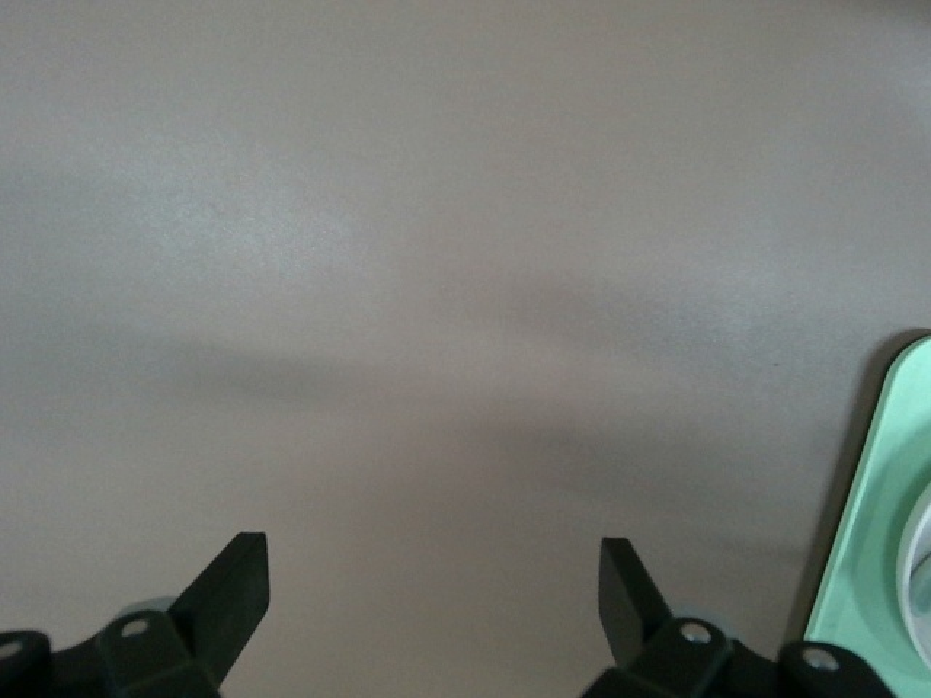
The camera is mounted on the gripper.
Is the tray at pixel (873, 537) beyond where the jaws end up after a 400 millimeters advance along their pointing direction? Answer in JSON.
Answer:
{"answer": false}
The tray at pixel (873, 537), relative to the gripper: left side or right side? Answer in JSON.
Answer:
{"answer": "right"}
